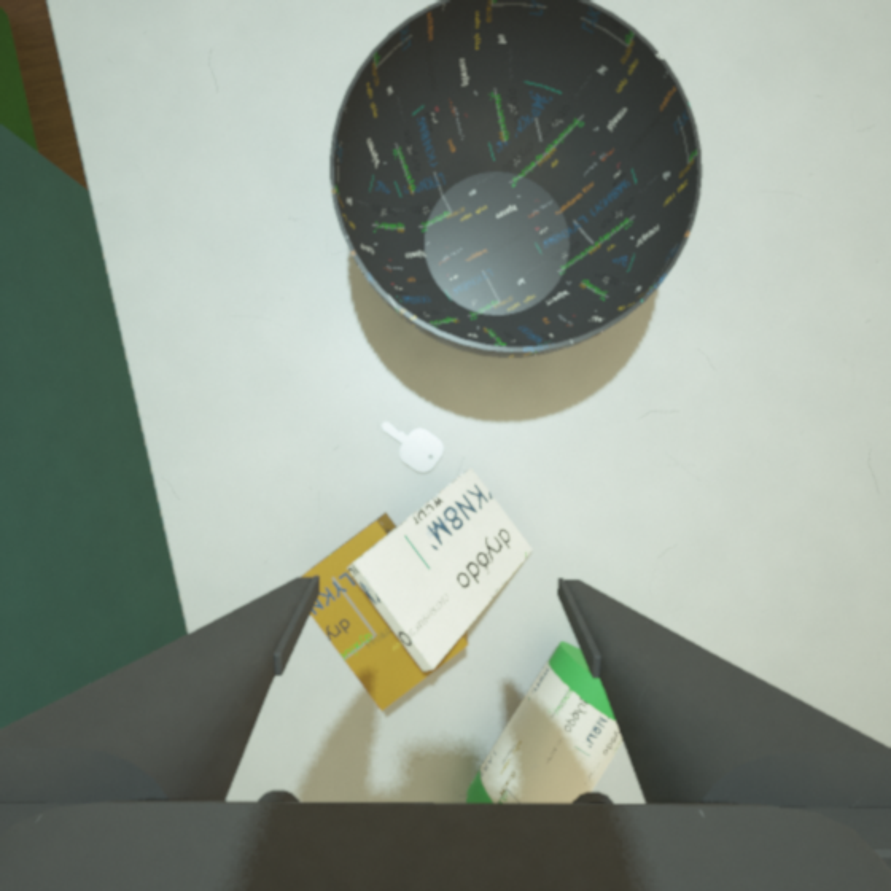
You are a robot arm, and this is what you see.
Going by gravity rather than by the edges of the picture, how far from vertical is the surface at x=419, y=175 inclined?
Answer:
40 deg
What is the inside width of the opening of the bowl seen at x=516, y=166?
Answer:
0.194 m
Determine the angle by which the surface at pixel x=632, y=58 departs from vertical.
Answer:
4 deg
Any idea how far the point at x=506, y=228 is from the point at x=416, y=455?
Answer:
0.176 m
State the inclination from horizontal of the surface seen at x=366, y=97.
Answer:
84 deg
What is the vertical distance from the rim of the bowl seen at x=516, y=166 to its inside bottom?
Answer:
0.095 m
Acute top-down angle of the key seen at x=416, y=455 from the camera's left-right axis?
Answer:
35 deg
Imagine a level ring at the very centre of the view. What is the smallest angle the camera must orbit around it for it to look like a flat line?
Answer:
88 deg
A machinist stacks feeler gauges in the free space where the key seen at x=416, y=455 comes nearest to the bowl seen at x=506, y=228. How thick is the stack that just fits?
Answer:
0.070 m
